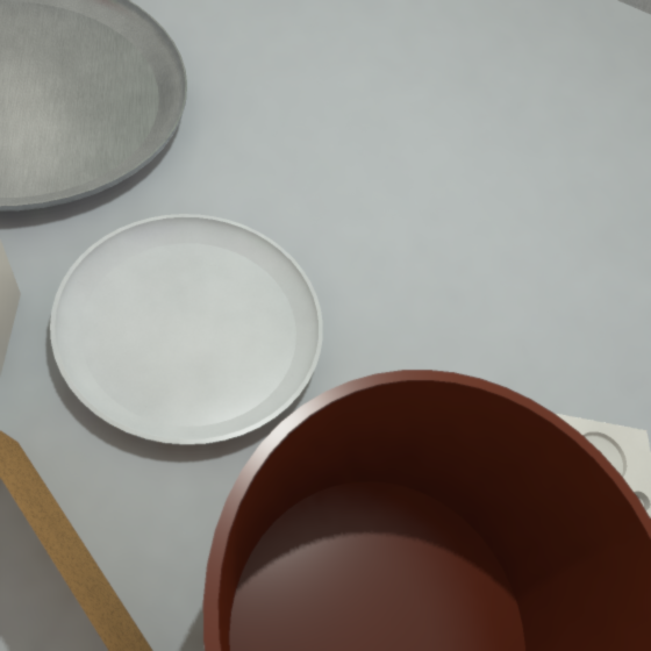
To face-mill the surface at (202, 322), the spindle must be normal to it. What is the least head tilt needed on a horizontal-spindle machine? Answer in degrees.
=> 90 deg
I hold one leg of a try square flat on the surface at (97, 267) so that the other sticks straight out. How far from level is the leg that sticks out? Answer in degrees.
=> 55 deg
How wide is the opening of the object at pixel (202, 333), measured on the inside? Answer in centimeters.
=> 13.4 centimetres
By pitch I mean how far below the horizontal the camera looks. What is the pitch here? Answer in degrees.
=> 57 deg
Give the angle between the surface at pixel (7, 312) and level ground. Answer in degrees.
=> 90 deg
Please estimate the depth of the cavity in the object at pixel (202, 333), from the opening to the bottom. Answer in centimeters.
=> 1.0 centimetres
